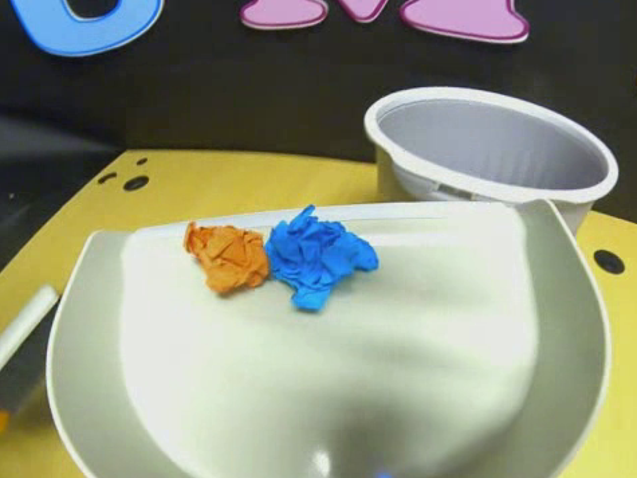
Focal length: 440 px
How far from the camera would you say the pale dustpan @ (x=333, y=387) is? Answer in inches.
5.4
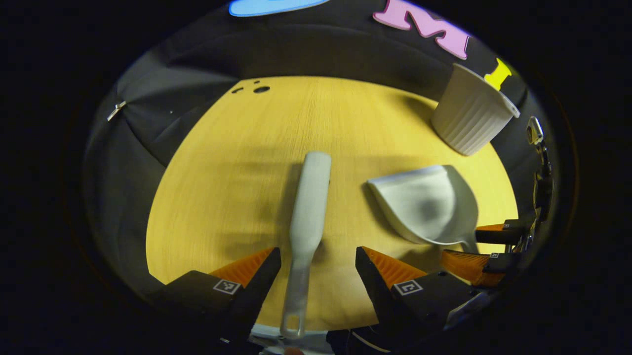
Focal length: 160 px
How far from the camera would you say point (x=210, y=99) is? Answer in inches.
17.0
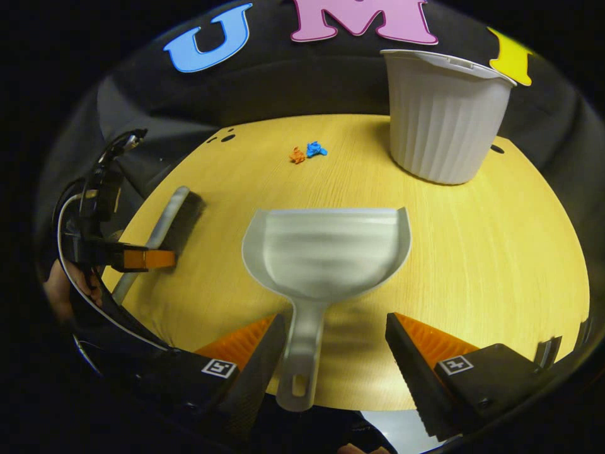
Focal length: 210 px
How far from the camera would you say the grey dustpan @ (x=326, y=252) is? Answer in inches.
9.3
